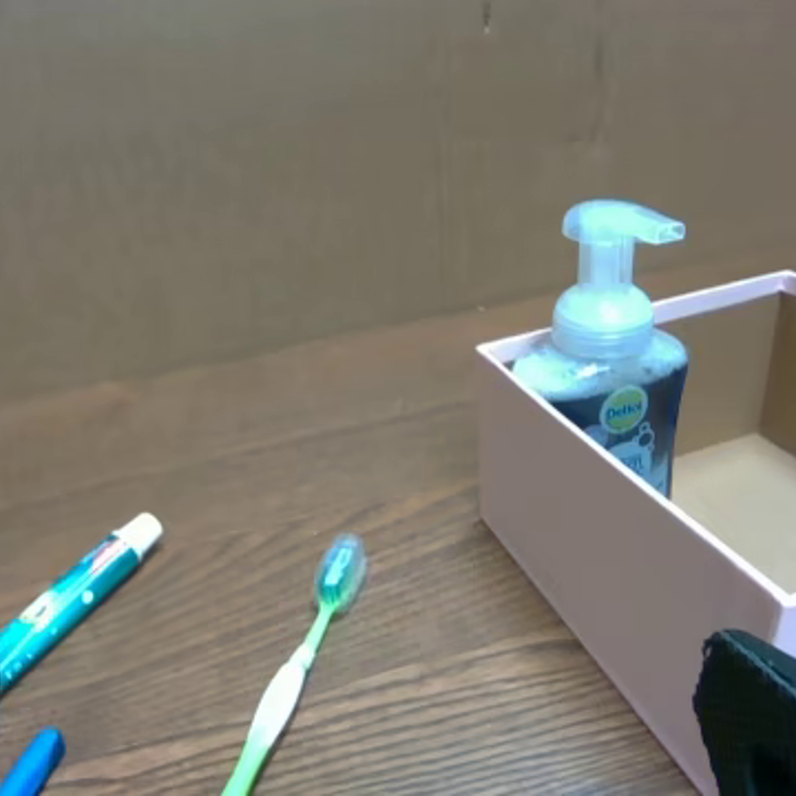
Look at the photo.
TCP approach distance the green toothbrush near (346, 562): 8 inches
